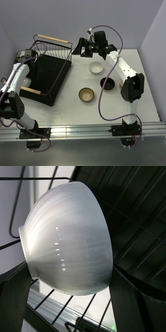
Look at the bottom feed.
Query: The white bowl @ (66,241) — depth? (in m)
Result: Roughly 0.112 m from the viewpoint.
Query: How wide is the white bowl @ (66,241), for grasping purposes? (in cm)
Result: I'd put it at 7.1 cm.
